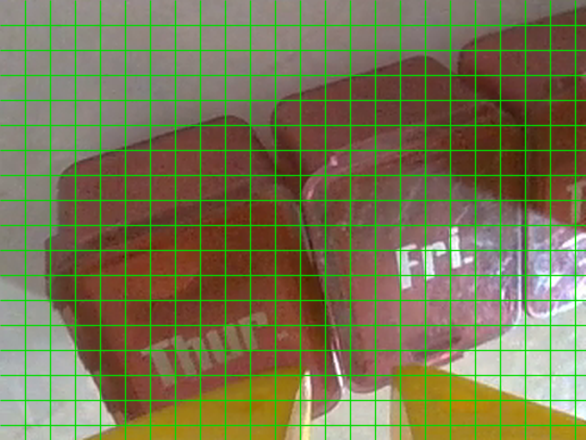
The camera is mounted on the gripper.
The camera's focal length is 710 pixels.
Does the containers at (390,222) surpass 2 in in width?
no
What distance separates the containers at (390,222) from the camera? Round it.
roughly 3 in
